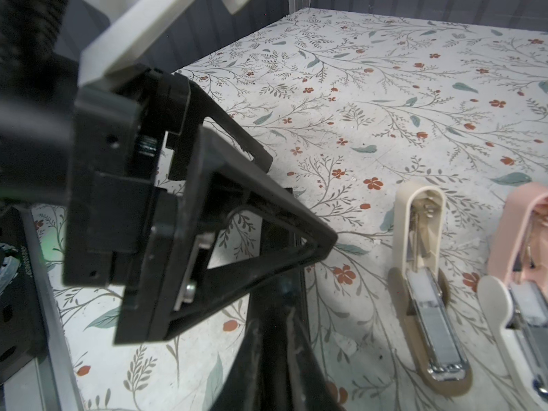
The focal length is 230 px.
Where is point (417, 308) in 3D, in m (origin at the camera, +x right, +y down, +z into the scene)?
(0.088, 0.059, 0.142)

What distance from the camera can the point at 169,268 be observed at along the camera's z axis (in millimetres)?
63

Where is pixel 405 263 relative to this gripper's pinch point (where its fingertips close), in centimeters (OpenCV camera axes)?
(8.3, -1.4, 5.0)

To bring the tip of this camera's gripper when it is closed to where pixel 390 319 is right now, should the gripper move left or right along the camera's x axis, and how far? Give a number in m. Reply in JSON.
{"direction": "right", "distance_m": 0.079}

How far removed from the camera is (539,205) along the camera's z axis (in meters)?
0.125

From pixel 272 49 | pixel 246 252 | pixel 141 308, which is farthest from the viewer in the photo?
pixel 272 49

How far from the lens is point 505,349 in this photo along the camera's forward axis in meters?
0.135

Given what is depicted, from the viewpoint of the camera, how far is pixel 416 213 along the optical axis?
0.467 feet

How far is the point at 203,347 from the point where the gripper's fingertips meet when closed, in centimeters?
9.3

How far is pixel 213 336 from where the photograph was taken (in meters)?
0.166

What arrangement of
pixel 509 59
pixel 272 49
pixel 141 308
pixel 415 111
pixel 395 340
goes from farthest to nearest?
pixel 272 49
pixel 509 59
pixel 415 111
pixel 395 340
pixel 141 308

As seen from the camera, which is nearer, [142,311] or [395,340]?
[142,311]

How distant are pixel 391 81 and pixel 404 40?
0.145m

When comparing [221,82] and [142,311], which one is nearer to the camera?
[142,311]

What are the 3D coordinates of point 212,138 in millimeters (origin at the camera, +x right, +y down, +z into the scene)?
(-16, -17, 61)

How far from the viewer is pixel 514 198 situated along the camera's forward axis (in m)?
0.126

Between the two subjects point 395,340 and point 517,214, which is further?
point 395,340

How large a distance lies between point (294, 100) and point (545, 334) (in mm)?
324

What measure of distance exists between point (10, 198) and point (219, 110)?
0.111 meters

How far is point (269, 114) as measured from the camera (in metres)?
0.328

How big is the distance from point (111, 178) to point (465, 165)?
0.286 metres

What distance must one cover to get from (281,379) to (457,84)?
397 mm

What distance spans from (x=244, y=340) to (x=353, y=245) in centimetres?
13.5

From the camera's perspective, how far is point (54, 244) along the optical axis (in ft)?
0.777

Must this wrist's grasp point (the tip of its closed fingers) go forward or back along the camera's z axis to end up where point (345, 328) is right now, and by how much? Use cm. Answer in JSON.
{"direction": "forward", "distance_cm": 6.2}

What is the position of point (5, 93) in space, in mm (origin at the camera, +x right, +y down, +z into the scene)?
(-83, -33, 71)

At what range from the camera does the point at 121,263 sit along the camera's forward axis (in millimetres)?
81
